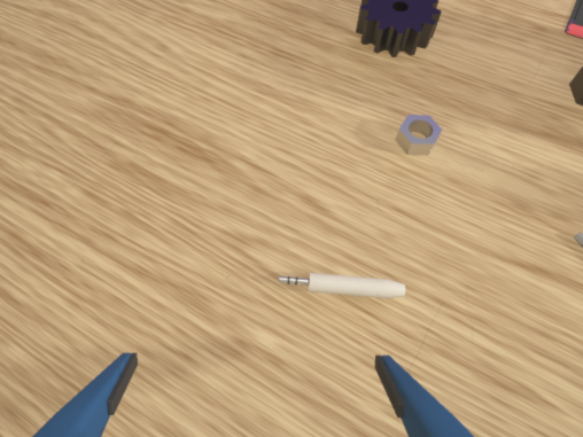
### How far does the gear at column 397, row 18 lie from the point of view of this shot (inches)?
10.7 in

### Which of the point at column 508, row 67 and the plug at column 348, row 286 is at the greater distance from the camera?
the point at column 508, row 67

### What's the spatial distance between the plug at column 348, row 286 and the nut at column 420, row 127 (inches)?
4.0 in

